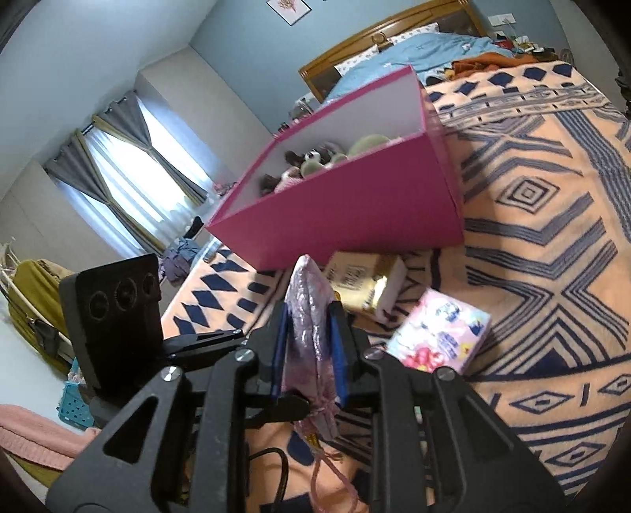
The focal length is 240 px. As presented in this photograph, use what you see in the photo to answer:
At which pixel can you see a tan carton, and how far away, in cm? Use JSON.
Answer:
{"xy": [355, 276], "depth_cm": 20.1}

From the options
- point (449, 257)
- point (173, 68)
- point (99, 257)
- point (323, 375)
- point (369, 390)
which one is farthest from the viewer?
point (173, 68)

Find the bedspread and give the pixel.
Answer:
[552, 257]

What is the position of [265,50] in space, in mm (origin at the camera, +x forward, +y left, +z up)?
(1954, 435, 2129)

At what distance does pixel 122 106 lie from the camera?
1847mm

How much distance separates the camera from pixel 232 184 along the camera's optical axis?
270.9 centimetres

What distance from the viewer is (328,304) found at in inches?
4.45

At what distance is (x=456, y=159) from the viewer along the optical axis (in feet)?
0.78

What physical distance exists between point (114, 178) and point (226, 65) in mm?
1908

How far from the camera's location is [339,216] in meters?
0.20

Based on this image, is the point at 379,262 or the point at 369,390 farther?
the point at 379,262

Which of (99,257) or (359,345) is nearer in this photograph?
(359,345)

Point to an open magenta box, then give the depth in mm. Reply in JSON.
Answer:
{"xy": [355, 213], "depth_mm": 194}

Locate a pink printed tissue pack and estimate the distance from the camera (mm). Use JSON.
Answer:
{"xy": [441, 336], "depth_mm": 121}

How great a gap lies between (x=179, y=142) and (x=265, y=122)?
1146 millimetres

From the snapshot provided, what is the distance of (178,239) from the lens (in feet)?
7.83

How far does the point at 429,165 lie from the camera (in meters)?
0.13

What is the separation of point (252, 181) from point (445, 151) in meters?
0.29

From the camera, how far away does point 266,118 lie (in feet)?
9.16

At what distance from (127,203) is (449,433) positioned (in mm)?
2846

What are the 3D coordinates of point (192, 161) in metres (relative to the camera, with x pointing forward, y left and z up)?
(2.631, 1.402, 1.070)
